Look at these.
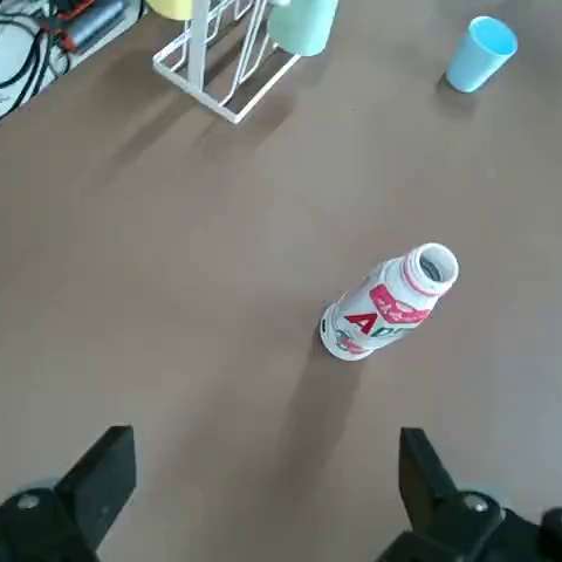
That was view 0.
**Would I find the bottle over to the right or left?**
right

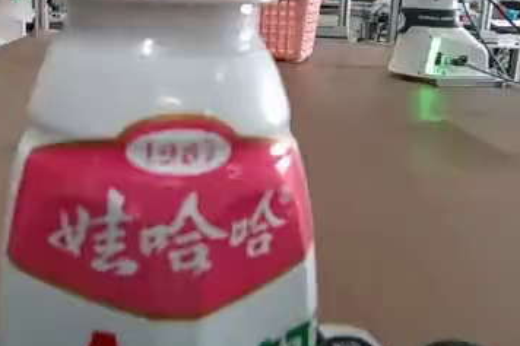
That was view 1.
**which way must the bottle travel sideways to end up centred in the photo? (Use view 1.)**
right

